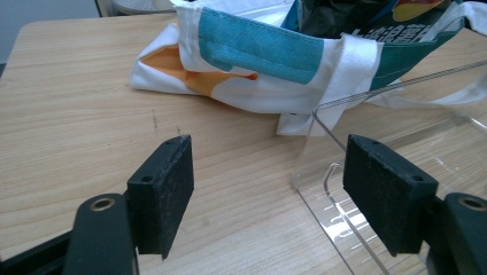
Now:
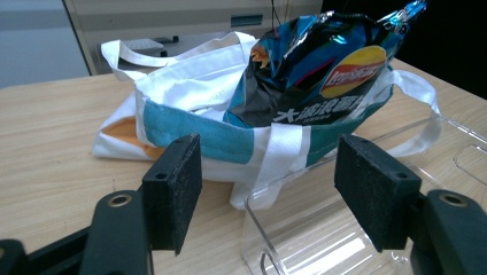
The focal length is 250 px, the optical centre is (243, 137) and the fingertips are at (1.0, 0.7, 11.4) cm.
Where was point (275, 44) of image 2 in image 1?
out of view
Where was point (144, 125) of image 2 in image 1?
[198, 38]
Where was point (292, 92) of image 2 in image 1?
[364, 4]
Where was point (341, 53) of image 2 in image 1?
out of view
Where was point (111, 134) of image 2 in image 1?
[150, 64]
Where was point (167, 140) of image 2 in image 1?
[223, 52]
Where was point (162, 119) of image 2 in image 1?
[221, 28]
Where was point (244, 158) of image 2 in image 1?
[307, 76]
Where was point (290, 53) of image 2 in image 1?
out of view
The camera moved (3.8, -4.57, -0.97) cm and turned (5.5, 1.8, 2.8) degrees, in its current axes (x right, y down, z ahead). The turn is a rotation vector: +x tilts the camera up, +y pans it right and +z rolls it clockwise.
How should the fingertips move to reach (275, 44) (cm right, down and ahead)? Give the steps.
In image 1: out of view, so can't triangulate
Estimated depth ≈ 19.9 cm
Right of the camera = (x - centre x) × depth / focal length = (275 - 243) × 19.9 / 250 = 2.5 cm
Down from the camera = (y - centre y) × depth / focal length = (44 - 137) × 19.9 / 250 = -7.4 cm
From the fingertips = (right, down, depth) - fingertips = (2.5, -7.4, 19.9) - (1.0, 0.7, 11.4) = (1.5, -8.1, 8.5) cm
Between the fingers? no
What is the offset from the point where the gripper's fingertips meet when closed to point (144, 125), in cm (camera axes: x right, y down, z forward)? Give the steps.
In image 1: (198, 38)
Lens distortion: small
With the camera's turn undone = (198, 38) rotated by (-5.5, -1.8, -2.8) degrees = (187, 67)
Shift in y = 67 - 125 = -58 px
Pixels from centre = 67 - 137 = -70 px
Depth = (focal length × move down - pixels from centre × move ahead) / shift = (250 × (-4.57) - (-70) × (-0.97)) / (-58) = (-1142.5 - 67.9) / (-58) = -1210.4 / (-58) = 20.9 cm
Right of the camera = (x - centre x) × depth / focal length = (144 - 243) × 20.9 / 250 = -8.3 cm
Down from the camera = (y - centre y) × depth / focal length = (125 - 137) × 20.9 / 250 = -1.0 cm
From the fingertips = (right, down, depth) - fingertips = (-8.3, -1.0, 20.9) - (1.0, 0.7, 11.4) = (-9.3, -1.7, 9.5) cm
Between the fingers? no
